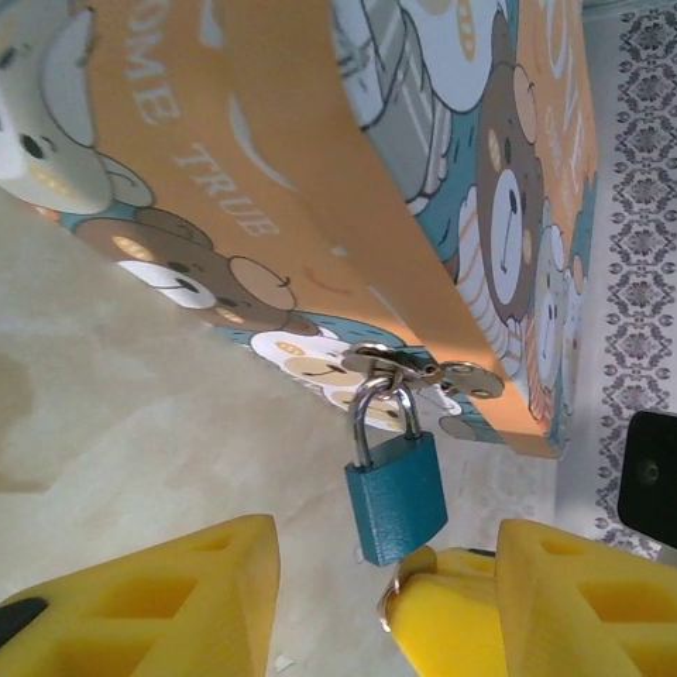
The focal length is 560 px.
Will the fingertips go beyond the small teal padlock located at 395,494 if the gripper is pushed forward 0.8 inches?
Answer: no
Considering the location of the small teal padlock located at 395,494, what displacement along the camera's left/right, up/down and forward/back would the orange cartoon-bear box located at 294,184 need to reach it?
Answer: right: 0.6 inches, down: 2.2 inches, forward: 2.3 inches
